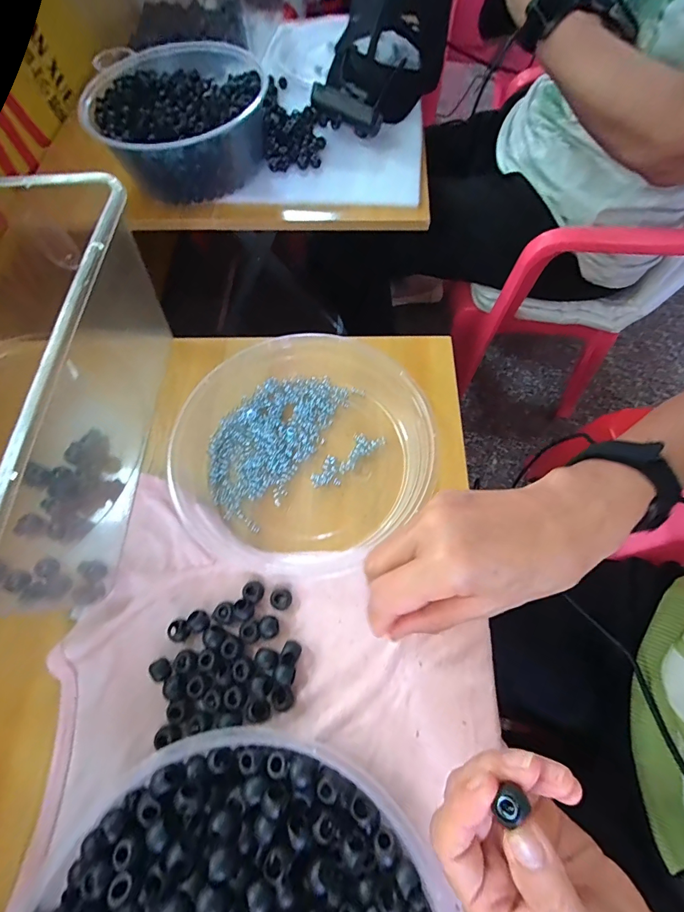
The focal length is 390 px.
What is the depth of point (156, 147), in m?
0.488
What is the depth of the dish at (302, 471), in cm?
32.0
